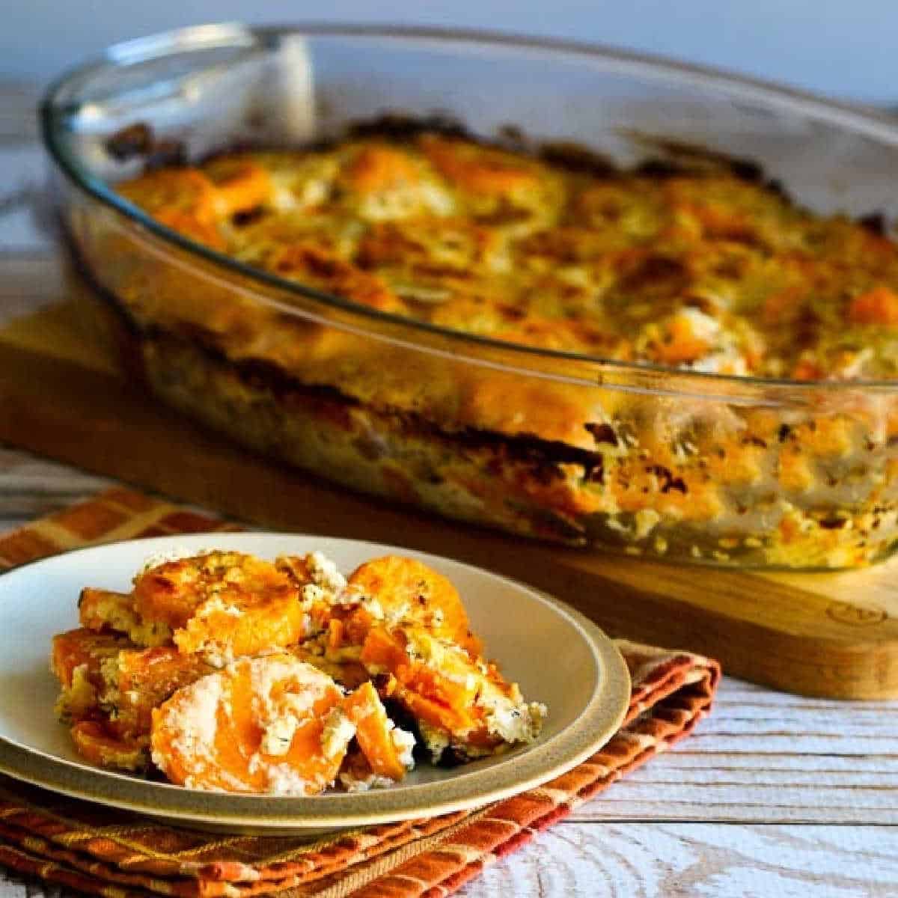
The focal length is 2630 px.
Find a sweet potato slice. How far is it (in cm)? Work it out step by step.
Location: (253, 728)
Opposite edges: (151, 737), (350, 727)
Size in pixels = √((350 − 151)² + (737 − 727)²) = 199 px
Actual size ≈ 5.2 cm
Distance = focal length × actual size ÷ size in pixels = 2630 × 5.2 ÷ 199 = 68.7 cm
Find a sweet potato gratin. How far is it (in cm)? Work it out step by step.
Location: (281, 673)
Opposite edges: (51, 666), (543, 706)
Size in pixels = √((543 − 51)² + (706 − 666)²) = 494 px
Actual size ≈ 13.2 cm
Distance = focal length × actual size ÷ size in pixels = 2630 × 13.2 ÷ 494 = 70.3 cm
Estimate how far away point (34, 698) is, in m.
0.727
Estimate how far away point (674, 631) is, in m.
0.863
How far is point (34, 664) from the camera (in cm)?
74.3
